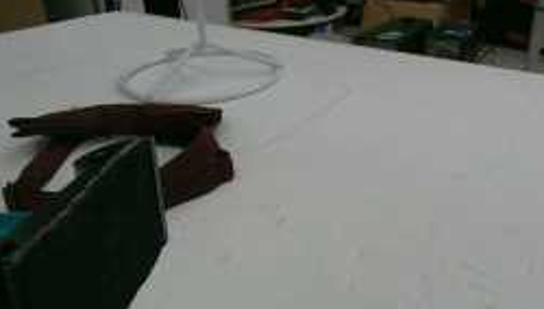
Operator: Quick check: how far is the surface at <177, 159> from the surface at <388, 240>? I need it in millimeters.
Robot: 113
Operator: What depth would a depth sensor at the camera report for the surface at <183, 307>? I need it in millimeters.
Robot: 184
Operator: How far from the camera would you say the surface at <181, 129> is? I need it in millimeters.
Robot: 301
